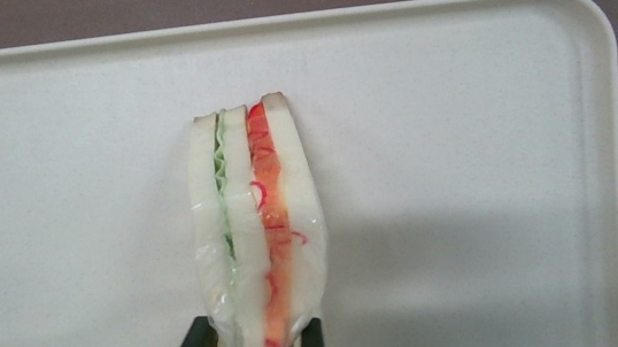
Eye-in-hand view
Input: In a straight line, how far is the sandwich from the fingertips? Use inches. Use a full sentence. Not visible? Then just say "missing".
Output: The gap from the gripper tips to the sandwich is around 1.4 inches.
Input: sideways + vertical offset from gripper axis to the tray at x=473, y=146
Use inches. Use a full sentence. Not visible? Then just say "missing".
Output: Before approaching the tray at x=473, y=146, the arm must first move 4.1 inches to the right and 2.6 inches up.
